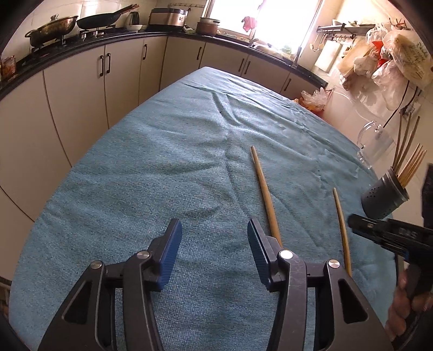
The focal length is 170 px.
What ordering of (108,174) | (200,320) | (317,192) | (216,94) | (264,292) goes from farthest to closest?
(216,94) > (317,192) > (108,174) > (264,292) > (200,320)

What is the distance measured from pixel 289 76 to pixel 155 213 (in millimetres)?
1481

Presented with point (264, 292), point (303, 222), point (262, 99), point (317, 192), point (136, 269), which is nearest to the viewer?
point (136, 269)

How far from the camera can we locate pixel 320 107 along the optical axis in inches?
39.50

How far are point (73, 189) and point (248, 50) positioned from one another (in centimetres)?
145.2

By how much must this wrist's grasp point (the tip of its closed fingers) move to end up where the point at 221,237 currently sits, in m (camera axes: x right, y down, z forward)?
(0.006, 0.013, 0.002)

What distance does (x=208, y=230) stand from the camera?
0.13 m

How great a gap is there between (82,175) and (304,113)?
54.2 cm

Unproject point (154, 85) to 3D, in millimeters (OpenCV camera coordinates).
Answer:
(-571, -888, 1306)

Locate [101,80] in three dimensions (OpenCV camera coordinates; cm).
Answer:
(-63.7, -55.8, 64.4)

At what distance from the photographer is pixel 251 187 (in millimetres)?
176

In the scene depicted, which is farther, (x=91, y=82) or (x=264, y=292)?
(x=91, y=82)

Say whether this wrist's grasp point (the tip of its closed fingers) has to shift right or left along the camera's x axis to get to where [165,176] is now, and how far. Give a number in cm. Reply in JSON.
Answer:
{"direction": "left", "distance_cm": 4.7}

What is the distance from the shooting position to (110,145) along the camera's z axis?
0.15 meters

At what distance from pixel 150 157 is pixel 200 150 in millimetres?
59

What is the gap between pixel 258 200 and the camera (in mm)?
169

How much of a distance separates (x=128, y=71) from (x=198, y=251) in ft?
3.96

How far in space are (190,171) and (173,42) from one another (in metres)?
1.52

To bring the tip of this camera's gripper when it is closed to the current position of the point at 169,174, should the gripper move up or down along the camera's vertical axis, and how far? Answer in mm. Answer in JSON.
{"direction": "up", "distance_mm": 40}

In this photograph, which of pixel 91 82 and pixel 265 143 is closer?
pixel 265 143

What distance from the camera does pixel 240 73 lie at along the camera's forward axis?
118.8 centimetres

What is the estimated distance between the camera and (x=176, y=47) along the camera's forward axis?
1.08 meters

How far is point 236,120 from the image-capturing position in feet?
0.86

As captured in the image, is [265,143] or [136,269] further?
[265,143]

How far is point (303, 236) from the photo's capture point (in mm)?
156

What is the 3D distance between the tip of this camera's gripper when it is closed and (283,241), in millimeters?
75

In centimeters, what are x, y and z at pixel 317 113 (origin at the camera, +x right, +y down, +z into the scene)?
(82.5, -53.0, 107.1)
